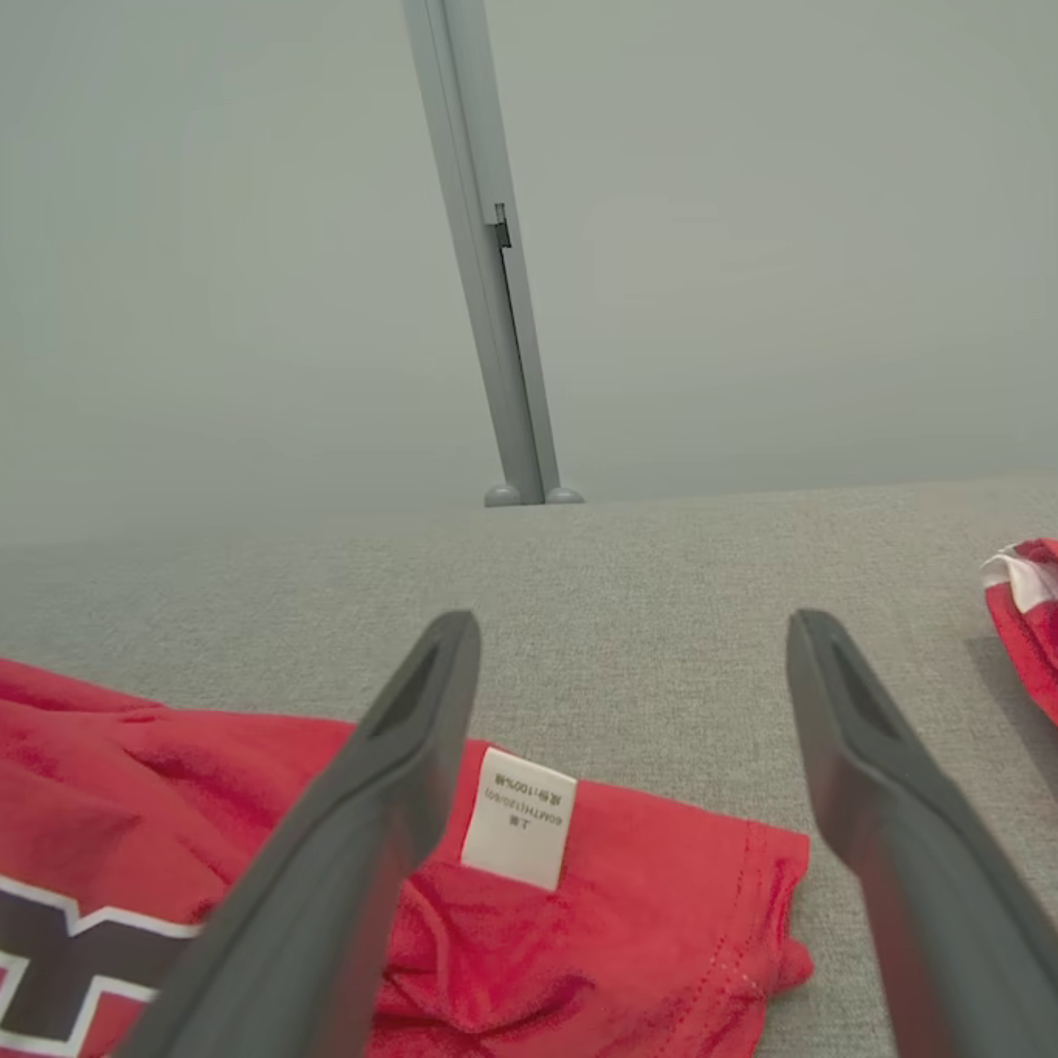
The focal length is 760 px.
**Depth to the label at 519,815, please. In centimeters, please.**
18.6 centimeters.

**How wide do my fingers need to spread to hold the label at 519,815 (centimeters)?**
2.4 centimeters.

